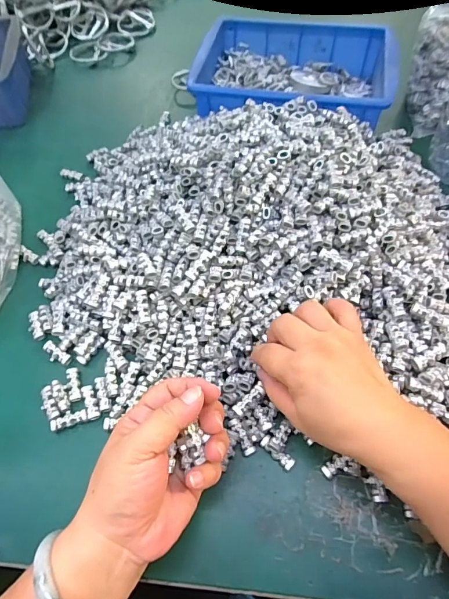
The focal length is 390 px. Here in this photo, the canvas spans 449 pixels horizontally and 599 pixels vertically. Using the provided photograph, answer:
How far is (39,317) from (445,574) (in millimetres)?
389

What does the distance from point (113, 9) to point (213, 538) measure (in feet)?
2.675

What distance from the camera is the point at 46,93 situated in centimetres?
59.9

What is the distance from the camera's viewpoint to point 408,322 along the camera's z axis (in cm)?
33.6

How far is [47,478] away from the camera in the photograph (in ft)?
1.025

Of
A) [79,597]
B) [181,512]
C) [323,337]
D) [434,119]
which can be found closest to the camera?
[79,597]

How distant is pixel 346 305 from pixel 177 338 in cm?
14.5

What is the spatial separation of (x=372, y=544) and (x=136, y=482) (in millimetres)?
180

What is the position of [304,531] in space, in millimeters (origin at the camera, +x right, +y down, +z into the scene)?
(59, 169, 284)

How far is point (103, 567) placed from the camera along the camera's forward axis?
21.9 cm

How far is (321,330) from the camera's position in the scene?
0.937 feet

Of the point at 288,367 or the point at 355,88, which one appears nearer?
the point at 288,367

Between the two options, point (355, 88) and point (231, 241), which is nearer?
point (231, 241)

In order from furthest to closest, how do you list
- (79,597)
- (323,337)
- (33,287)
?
(33,287) > (323,337) > (79,597)

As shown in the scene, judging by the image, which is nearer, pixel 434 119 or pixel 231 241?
pixel 231 241

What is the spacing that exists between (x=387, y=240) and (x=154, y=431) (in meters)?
0.256

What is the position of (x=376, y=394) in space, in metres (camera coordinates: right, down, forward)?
(0.101, 0.064, 0.260)

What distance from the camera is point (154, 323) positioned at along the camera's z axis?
0.345 m

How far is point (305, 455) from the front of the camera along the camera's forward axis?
312mm

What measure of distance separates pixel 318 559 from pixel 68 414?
222 mm

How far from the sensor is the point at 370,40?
52.9 centimetres

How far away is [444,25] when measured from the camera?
1.565ft

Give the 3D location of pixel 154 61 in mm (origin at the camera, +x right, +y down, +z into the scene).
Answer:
(-115, -387, 634)
